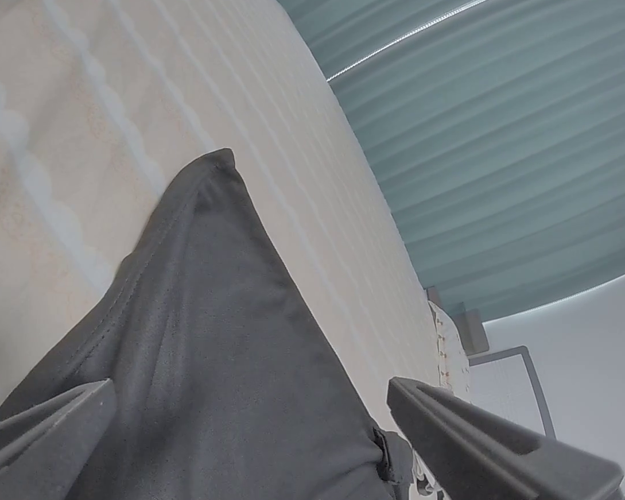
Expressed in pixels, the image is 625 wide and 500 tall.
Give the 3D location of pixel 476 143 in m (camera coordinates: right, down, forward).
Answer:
(0.824, -0.510, 1.371)

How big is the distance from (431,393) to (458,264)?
181.0cm

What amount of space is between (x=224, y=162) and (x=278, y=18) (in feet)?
2.774

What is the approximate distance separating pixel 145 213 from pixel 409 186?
1.549 m

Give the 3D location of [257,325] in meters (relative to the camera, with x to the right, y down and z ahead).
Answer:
(-0.040, 0.057, 0.218)

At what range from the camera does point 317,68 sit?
1.030m

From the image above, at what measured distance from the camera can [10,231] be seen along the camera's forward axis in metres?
0.086

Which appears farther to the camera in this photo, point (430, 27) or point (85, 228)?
point (430, 27)

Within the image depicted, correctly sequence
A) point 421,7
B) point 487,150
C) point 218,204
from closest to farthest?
point 218,204 < point 421,7 < point 487,150

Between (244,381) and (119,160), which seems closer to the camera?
(119,160)

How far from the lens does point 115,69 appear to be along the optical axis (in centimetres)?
16.0

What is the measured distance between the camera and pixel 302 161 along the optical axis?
0.446 metres

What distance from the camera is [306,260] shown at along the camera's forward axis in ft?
1.126

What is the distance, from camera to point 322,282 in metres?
0.362

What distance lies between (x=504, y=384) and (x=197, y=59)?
1766 millimetres

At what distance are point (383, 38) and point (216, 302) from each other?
4.984 feet

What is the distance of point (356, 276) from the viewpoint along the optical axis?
0.500m

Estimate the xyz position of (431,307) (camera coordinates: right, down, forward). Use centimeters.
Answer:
(60.2, 28.5, 147.9)

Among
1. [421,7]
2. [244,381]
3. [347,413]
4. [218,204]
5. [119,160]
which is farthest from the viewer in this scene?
[421,7]

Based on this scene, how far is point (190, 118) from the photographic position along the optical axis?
0.743 feet

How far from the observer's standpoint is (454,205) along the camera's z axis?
5.053 feet

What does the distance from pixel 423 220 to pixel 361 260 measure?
3.902ft
